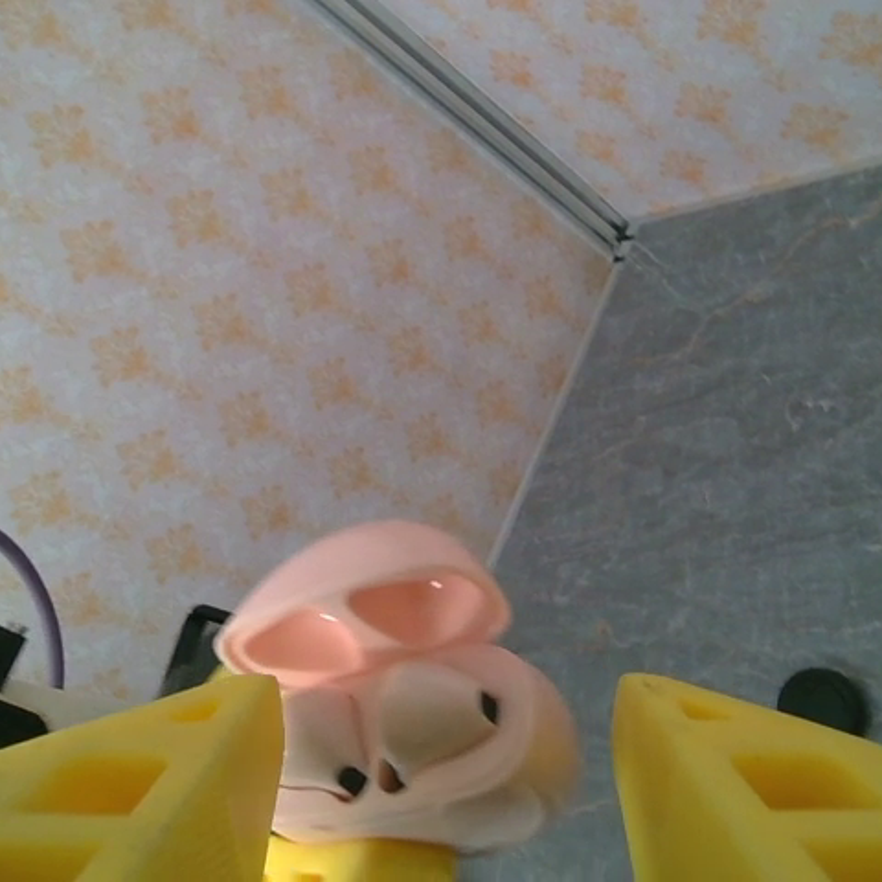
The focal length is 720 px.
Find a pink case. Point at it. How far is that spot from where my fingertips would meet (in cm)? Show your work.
Where the fingertips would meet: pixel (447, 705), depth ~ 9.3 cm
Pink case: pixel (427, 735), depth ~ 9.6 cm
Forward = object depth - fingertip depth = 9.6 - 9.3 = 0.3 cm
Right of the fingertips ~ -0.3 cm
Down from the fingertips ~ 0.5 cm
Distance = sqrt(forward**2 + right**2 + down**2) = sqrt(0.3**2 + (-0.3)**2 + 0.5**2) = 0.7 cm
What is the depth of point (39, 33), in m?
0.595
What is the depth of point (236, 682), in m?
0.086
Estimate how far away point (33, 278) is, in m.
0.605
